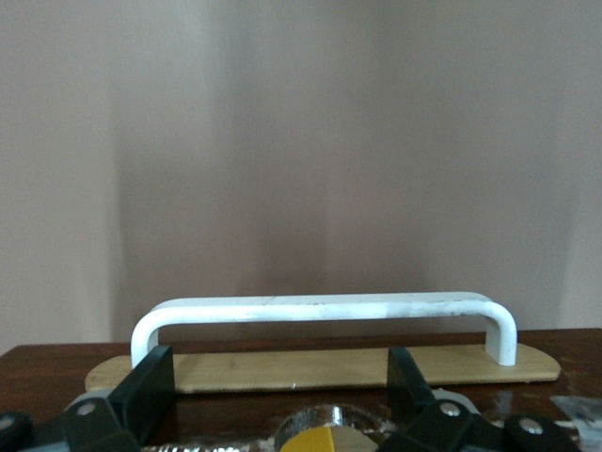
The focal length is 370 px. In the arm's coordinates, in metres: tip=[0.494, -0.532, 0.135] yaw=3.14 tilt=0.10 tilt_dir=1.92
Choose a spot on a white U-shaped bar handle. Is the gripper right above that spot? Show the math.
White U-shaped bar handle: pixel (232, 310)
Spot straight below the gripper: (285, 272)
Offset right in the picture: about -0.023 m
Offset up in the picture: about 0.023 m (measured parallel to the ground, though from here the point appears below the landing spot)
Picture right, in the arm's axes = (cos(yaw), sin(yaw)) = (cos(3.14), sin(3.14)) = (-1.000, 0.002)
Picture up, in the arm's axes = (-sin(yaw), cos(yaw)) = (-0.002, -1.000)
Move = offset right * picture right + offset up * picture up = -0.023 * (-1.000, 0.002) + 0.023 * (-0.002, -1.000) = (0.023, -0.023) m
New position = tip + move = (0.494, -0.532) + (0.023, -0.023) = (0.517, -0.555) m
Length of the move = sqrt(0.023^2 + (-0.023)^2) = 0.033 m
Lined up (within 0.02 m)? 0.033 >= 0.02, so no
